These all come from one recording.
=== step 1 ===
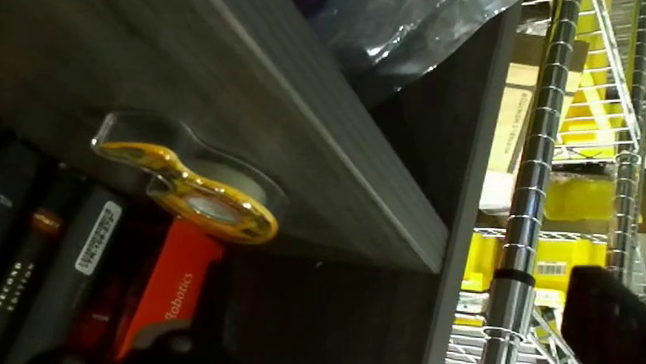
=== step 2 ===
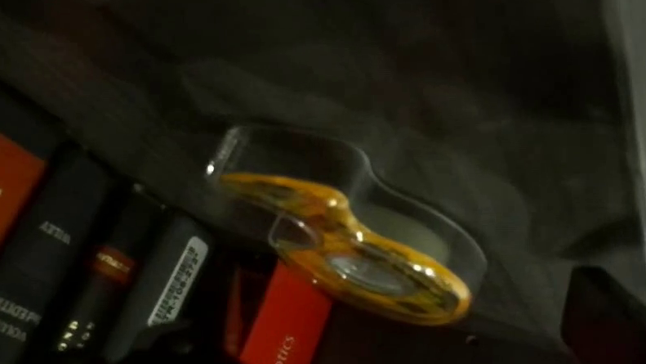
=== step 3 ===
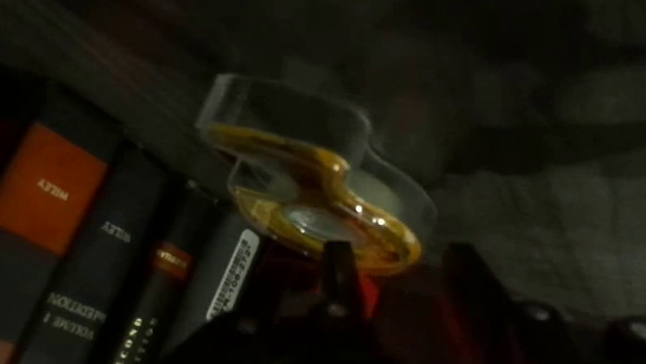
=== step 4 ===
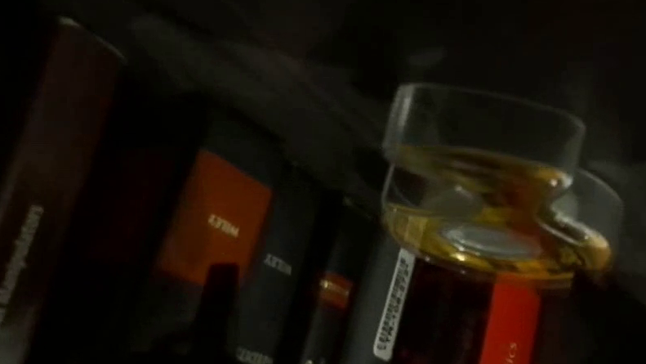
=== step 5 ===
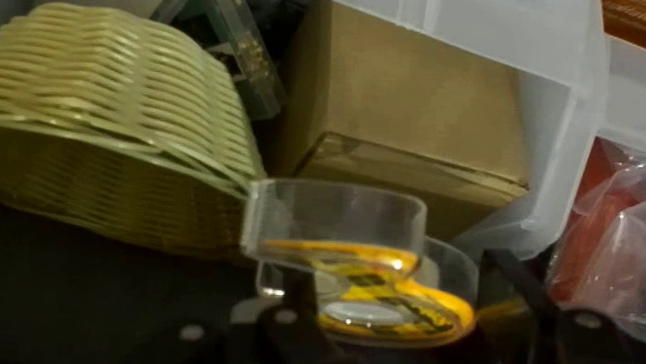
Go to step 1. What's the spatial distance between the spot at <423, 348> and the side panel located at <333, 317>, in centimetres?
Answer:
5.5 cm
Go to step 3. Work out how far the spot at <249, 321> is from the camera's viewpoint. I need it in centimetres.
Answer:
11.7 cm
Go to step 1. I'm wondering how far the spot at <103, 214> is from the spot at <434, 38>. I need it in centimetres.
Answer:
22.0 cm
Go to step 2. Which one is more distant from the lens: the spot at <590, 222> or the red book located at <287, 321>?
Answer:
The red book located at <287, 321>
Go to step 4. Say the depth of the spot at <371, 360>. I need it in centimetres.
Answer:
21.4 cm
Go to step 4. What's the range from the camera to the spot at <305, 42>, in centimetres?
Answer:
13.9 cm
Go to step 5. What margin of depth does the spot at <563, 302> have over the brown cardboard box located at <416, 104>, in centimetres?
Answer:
5.8 cm
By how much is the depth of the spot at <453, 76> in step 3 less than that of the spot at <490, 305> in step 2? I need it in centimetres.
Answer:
9.2 cm
